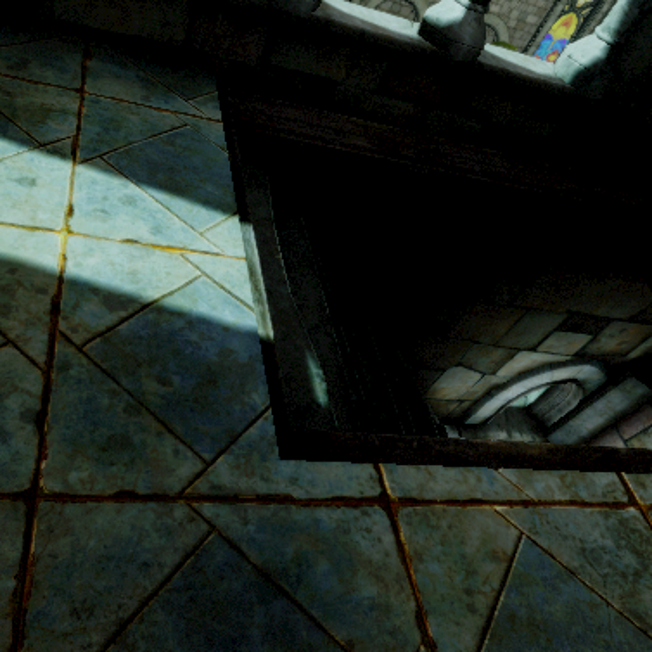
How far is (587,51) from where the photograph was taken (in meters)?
3.56

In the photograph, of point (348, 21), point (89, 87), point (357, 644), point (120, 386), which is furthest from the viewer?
point (348, 21)

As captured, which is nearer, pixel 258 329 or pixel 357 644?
pixel 357 644

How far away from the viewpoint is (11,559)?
1067 millimetres

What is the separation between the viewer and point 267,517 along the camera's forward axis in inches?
54.6

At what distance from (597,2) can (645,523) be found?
125ft

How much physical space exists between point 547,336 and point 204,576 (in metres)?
4.81

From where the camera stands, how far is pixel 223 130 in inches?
103

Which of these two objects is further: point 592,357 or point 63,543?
point 592,357

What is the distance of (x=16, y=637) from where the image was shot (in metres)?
0.98

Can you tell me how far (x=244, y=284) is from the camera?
194 centimetres

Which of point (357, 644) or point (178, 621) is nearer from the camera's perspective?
point (178, 621)

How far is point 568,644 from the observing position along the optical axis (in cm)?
151

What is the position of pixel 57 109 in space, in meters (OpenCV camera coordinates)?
(-1.11, -0.89, 2.20)

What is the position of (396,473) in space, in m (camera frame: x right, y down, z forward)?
(0.20, 0.44, 1.66)

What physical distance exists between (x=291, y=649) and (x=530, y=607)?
2.30ft

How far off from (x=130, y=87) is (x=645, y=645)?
2805 millimetres

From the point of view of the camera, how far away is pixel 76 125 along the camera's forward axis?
7.14 ft

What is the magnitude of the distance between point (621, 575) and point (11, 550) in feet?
5.56

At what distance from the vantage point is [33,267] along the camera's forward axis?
161cm

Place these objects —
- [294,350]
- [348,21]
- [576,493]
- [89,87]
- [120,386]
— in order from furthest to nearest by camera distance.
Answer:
[348,21], [89,87], [294,350], [576,493], [120,386]

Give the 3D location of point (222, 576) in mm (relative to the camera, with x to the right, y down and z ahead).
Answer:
(-246, 591, 1239)

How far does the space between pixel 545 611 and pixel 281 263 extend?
167 cm
